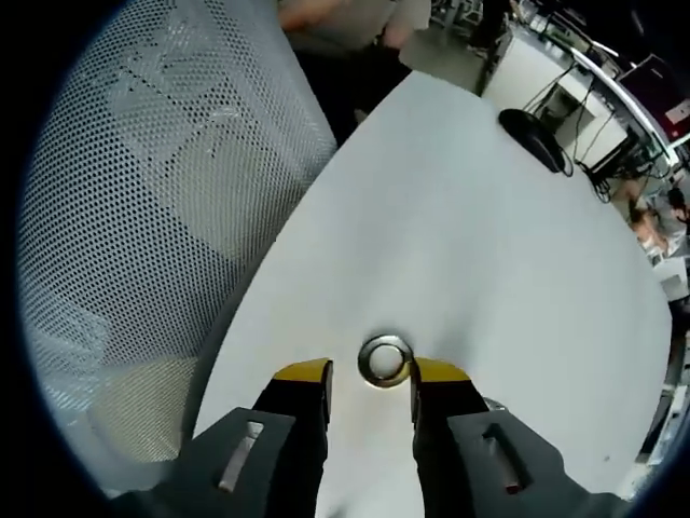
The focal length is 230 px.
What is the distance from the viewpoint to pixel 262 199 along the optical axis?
167 millimetres

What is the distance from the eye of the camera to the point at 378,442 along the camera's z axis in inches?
4.69

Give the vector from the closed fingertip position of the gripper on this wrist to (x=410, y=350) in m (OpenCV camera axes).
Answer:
(0.021, 0.004, 0.011)

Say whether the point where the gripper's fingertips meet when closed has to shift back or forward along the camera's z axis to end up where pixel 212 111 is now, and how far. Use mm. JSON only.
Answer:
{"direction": "back", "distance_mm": 29}

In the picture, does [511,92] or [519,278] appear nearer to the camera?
[519,278]

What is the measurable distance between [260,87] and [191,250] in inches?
4.90

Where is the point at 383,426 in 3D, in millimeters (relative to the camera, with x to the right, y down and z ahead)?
(15, 113, 123)

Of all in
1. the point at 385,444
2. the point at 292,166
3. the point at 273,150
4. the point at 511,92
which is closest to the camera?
the point at 385,444

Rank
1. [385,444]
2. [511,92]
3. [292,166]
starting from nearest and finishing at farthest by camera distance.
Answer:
[385,444], [292,166], [511,92]

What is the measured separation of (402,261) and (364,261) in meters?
0.03

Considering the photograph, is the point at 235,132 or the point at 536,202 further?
the point at 536,202

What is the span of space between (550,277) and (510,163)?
0.13m

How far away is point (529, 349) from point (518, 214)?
0.408 ft

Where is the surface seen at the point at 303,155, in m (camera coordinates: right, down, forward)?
(-0.049, -0.088, 0.176)

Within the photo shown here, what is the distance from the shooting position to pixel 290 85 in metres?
0.12

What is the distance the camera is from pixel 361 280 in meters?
0.15

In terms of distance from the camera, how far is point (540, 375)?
135mm

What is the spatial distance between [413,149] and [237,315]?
0.20 metres

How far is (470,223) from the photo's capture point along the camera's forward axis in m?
0.17

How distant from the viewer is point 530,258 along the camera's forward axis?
0.542ft

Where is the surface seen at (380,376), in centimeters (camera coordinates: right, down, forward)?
(1.2, 7.6, 13.4)

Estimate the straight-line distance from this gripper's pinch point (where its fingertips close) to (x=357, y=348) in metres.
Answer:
0.02

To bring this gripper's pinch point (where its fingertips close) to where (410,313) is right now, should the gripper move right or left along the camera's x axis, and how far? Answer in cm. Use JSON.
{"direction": "right", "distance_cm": 2.2}

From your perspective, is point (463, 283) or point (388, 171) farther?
point (388, 171)

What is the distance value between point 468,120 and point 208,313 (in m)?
0.34

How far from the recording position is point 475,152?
19.7 centimetres

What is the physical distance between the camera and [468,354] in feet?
0.46
